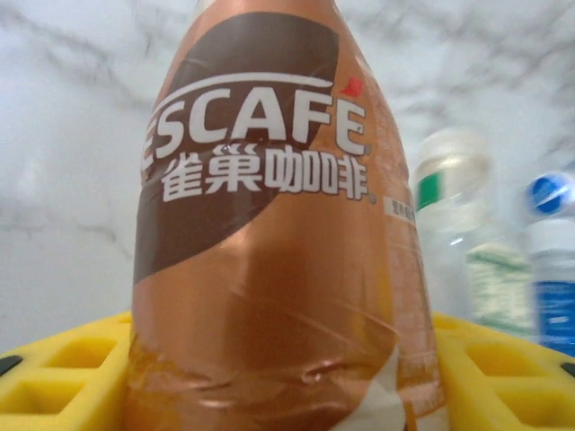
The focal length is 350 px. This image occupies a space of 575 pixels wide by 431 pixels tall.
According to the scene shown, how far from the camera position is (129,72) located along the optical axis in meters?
0.208

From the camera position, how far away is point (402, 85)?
260 mm

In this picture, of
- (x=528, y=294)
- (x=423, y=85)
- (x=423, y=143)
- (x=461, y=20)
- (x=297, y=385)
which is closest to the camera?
(x=297, y=385)

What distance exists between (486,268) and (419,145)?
0.118 metres

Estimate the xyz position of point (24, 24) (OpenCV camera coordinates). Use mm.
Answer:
(-152, -110, 202)

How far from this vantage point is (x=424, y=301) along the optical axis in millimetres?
63

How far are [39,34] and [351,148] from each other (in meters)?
0.230

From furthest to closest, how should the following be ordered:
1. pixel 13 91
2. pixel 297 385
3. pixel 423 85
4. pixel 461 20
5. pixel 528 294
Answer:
pixel 461 20 > pixel 423 85 > pixel 13 91 > pixel 528 294 > pixel 297 385

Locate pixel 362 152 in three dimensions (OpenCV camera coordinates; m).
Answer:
(0.013, -0.011, 0.062)

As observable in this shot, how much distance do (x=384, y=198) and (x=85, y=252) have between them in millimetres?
158

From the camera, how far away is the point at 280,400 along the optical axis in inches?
1.80

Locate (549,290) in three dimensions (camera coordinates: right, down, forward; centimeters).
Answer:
(12.9, 3.8, 17.1)

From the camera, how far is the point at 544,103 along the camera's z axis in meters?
0.295

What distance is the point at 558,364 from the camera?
0.063 metres

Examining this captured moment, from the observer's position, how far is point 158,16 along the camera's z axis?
8.96 inches

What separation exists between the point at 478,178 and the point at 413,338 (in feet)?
0.518

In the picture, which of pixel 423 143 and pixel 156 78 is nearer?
pixel 156 78

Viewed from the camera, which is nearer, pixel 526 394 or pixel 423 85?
pixel 526 394

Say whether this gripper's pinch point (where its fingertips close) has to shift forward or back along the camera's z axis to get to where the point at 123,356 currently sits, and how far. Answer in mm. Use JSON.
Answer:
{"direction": "back", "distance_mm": 28}

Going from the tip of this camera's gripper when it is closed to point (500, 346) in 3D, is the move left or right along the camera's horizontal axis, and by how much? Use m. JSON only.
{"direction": "right", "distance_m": 0.041}

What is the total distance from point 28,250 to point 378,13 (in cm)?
29.1

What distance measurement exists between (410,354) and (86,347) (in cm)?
6.1

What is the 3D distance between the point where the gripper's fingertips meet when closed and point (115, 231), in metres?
0.120

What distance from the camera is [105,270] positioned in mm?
168

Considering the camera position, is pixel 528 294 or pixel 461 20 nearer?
pixel 528 294

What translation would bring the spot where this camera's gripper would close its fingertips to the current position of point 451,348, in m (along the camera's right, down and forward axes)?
(0.032, -0.003, -0.025)

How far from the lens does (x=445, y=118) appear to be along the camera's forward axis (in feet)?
0.852
